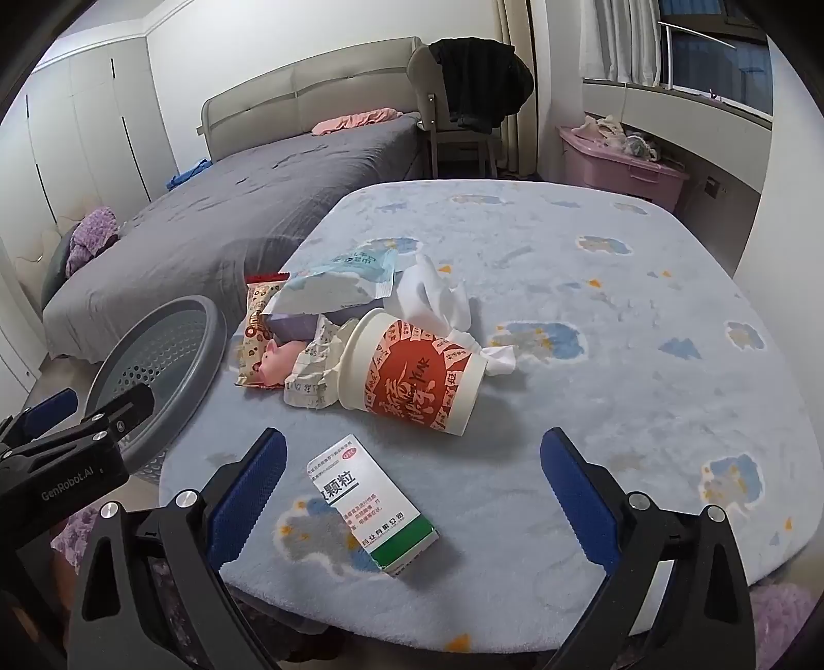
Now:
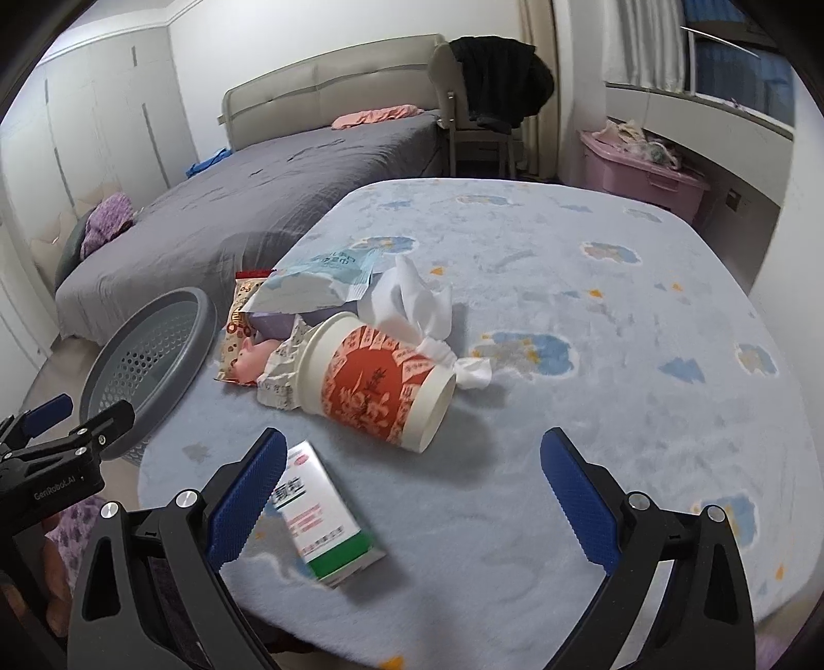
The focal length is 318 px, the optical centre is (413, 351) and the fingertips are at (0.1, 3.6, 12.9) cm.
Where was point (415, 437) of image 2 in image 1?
[459, 420]
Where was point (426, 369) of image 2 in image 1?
[465, 356]
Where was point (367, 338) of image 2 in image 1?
[406, 331]
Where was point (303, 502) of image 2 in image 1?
[357, 494]
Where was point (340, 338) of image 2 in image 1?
[380, 332]
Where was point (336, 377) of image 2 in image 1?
[380, 369]
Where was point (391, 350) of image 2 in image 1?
[430, 340]
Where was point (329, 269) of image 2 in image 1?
[353, 268]
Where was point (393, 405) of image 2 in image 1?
[439, 391]
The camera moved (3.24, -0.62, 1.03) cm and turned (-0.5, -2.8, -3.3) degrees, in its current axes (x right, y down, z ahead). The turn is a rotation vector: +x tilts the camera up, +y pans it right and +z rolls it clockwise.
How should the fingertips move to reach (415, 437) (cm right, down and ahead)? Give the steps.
Match in image 1: (459, 420)
Lens distortion: small
Without the rotation = (459, 420) rotated by (0.5, 2.8, 3.3) degrees = (471, 421)
Shift in x = 471 − 415 = 56 px
Pixels from centre = 471 − 413 = 58 px
Depth = (focal length × move right − pixels from centre × move ahead) ÷ shift = (318 × 3.24 − 58 × 1.03) ÷ 56 = (1030.32 − 59.74) ÷ 56 = 970.58 ÷ 56 = 17.3 cm
Right of the camera = (x − centre x) × depth ÷ focal length = (415 − 413) × 17.3 ÷ 318 = 0.1 cm
Down from the camera = (y − centre y) × depth ÷ focal length = (437 − 351) × 17.3 ÷ 318 = 4.7 cm
Offset = (right, down, depth) − fingertips = (0.1, 4.7, 17.3) − (0.1, 3.6, 12.9) = (0.0, 1.1, 4.4) cm
Would closing now pinch that exact spot? no
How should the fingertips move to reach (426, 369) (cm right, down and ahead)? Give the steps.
Match in image 1: (465, 356)
Lens distortion: small
Without the rotation = (465, 356) rotated by (0.5, 2.8, 3.3) degrees = (481, 357)
Shift in x = 481 − 426 = 55 px
Pixels from centre = 481 − 413 = 68 px
Depth = (focal length × move right − pixels from centre × move ahead) ÷ shift = (318 × 3.24 − 68 × 1.03) ÷ 55 = (1030.32 − 70.04) ÷ 55 = 960.28 ÷ 55 = 17.5 cm
Right of the camera = (x − centre x) × depth ÷ focal length = (426 − 413) × 17.5 ÷ 318 = 0.7 cm
Down from the camera = (y − centre y) × depth ÷ focal length = (369 − 351) × 17.5 ÷ 318 = 1.0 cm
Offset = (right, down, depth) − fingertips = (0.7, 1.0, 17.5) − (0.1, 3.6, 12.9) = (0.6, -2.6, 4.6) cm
Would closing now pinch that exact spot? no
